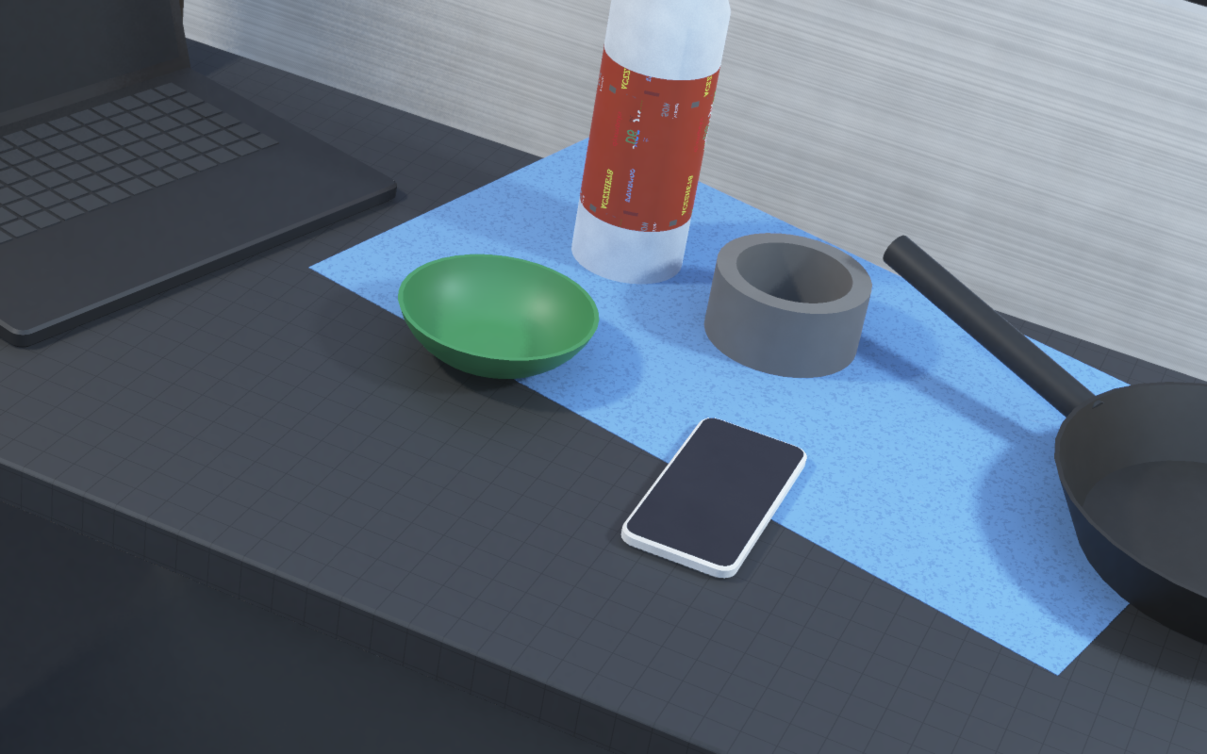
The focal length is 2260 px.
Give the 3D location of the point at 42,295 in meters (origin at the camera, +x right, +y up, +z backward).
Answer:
(-0.338, 0.049, -1.360)

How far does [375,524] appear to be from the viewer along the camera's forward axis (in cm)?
123.7

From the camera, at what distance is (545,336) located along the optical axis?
1.417 metres

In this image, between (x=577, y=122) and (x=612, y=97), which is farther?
(x=577, y=122)

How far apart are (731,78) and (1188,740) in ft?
2.969

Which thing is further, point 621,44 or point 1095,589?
point 621,44

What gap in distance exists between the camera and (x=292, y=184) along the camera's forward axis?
1.523 metres

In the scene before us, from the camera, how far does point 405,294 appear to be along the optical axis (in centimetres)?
138.7

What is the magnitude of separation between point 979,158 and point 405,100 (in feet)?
1.778

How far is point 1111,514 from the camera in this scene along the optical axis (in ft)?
4.416

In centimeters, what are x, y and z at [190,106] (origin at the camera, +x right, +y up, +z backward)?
(-29.2, 19.1, -159.6)

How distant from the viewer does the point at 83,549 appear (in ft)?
8.200

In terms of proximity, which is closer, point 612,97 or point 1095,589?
point 1095,589

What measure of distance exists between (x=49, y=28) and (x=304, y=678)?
0.996m

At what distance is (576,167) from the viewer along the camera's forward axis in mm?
1631

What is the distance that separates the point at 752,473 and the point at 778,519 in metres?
0.036

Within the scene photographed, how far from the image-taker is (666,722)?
1.135m
